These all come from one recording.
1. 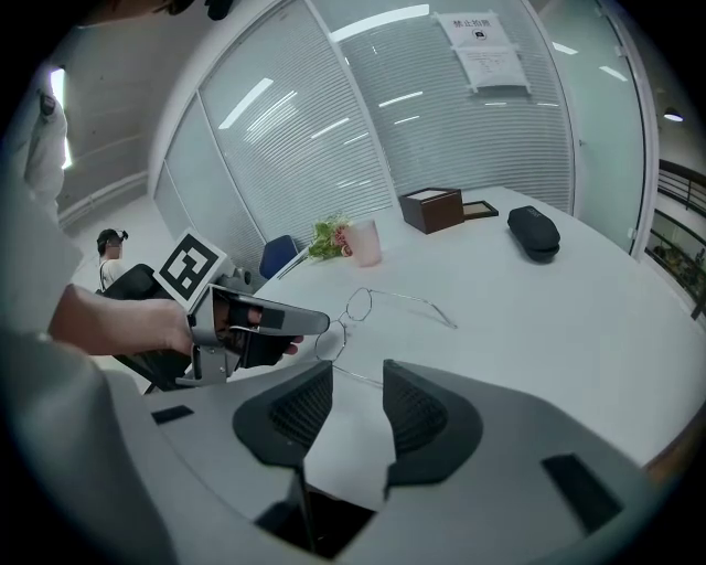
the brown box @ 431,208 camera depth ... 397 millimeters.
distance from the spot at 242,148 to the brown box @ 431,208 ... 1345 millimeters.
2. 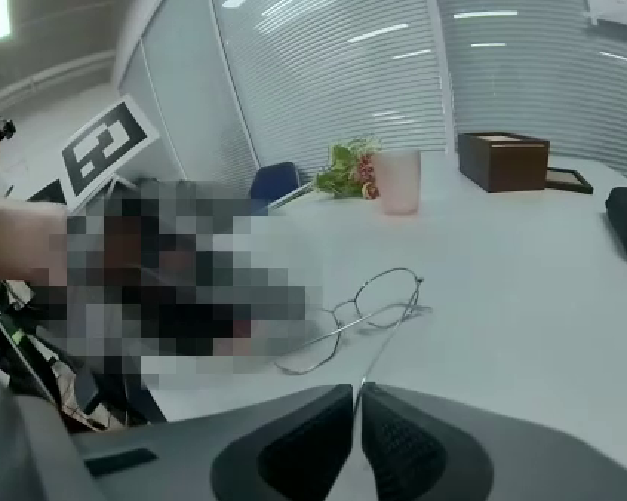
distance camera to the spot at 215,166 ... 1714 millimeters.
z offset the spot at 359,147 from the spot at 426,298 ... 296 millimeters.
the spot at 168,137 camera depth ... 1929 millimeters.
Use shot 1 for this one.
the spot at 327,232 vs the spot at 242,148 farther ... The spot at 242,148.
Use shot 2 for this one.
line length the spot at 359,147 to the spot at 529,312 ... 452 millimeters.
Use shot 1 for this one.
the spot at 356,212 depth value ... 962 millimeters.
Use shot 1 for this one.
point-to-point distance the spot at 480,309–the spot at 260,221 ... 1477 millimeters.
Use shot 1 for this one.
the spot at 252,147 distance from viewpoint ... 853 millimeters.
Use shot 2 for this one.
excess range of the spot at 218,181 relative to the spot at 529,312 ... 1671 millimeters.
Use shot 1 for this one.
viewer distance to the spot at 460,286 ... 233 millimeters.
